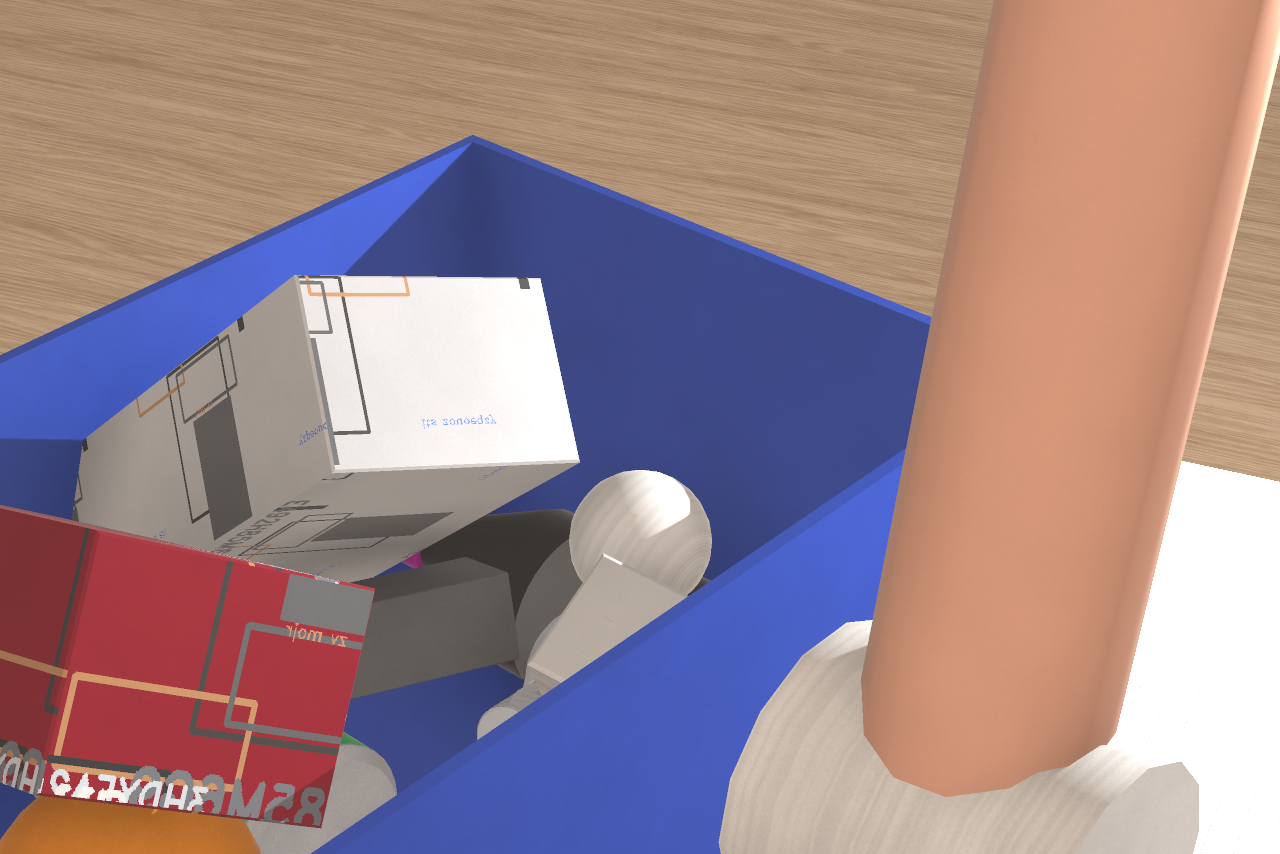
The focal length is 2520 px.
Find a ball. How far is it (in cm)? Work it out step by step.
Location: (643, 528)
Opposite edges: (572, 520), (711, 538)
Size in pixels = √((711 − 572)² + (538 − 520)²) = 140 px
Physical size ≈ 4.5 cm
Depth = focal length × physical size ÷ size in pixels = 2520 × 4.5 ÷ 140 = 81.0 cm
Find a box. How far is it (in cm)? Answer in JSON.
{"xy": [340, 425], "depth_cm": 72.8}
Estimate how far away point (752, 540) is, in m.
0.936
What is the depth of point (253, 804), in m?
0.667
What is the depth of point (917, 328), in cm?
83.5
